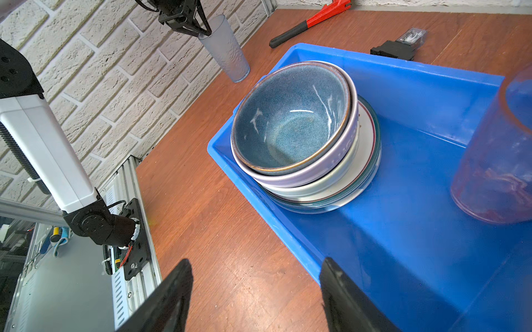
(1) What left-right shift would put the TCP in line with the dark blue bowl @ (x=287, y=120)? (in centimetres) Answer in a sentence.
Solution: Centering the tool tip on the dark blue bowl @ (x=287, y=120) calls for a sideways translation of 5.2 centimetres right.
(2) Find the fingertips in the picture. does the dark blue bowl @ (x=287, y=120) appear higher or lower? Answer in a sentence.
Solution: The dark blue bowl @ (x=287, y=120) is higher in the picture.
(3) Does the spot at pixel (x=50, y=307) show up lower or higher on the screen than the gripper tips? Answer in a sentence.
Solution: In the image, the spot at pixel (x=50, y=307) appears lower than the gripper tips.
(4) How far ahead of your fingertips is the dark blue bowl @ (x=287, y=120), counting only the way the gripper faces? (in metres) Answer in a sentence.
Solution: The gripper's remaining advance to be level with the dark blue bowl @ (x=287, y=120) is 0.215 metres.
